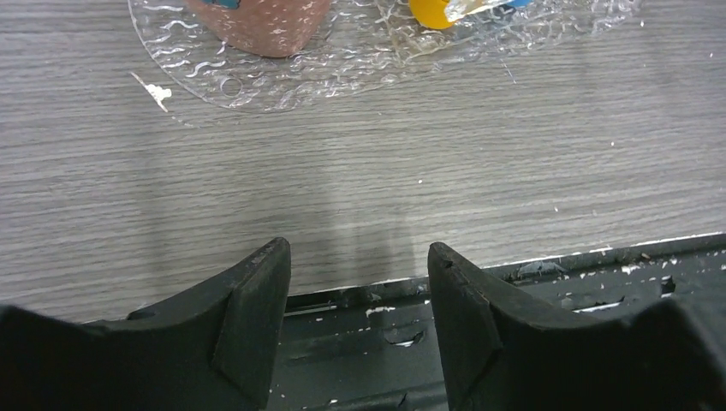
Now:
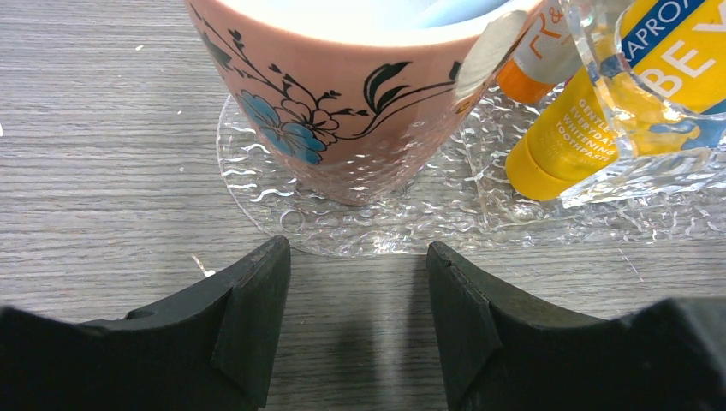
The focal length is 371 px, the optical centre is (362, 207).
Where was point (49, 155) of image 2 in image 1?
out of view
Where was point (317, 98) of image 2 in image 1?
out of view
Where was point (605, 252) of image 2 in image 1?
[488, 60]
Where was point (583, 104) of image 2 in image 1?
out of view
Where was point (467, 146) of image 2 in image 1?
out of view
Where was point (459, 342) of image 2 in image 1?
on the gripper
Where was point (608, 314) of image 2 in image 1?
[484, 109]
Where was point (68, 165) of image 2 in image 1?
out of view
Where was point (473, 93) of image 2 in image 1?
out of view
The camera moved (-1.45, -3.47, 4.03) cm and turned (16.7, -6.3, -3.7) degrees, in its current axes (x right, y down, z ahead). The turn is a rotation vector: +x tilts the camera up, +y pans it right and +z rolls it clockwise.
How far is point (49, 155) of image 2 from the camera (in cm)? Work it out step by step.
Match in image 1: out of view, so can't triangulate
Depth ~ 15.9 cm
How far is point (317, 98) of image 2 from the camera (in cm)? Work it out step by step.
Match in image 1: out of view, so can't triangulate
Depth ~ 6.9 cm
